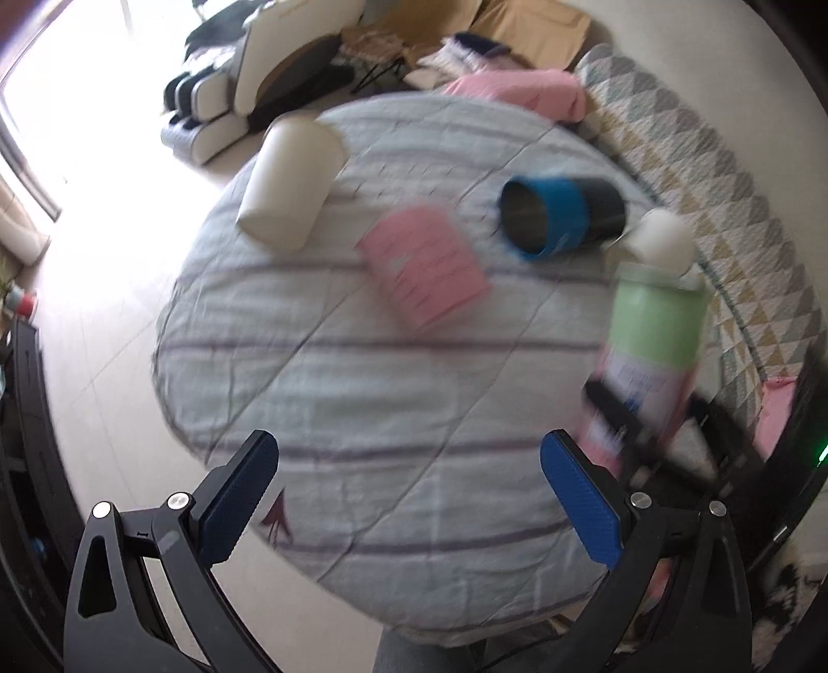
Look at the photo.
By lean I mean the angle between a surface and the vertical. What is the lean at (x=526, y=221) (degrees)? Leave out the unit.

23

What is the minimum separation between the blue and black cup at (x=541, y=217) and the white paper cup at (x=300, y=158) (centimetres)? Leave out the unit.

12.5

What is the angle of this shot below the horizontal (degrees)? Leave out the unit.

68

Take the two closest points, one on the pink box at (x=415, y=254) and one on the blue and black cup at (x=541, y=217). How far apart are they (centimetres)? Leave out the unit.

6.7

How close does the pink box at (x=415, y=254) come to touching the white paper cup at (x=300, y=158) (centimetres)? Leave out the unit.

4.6

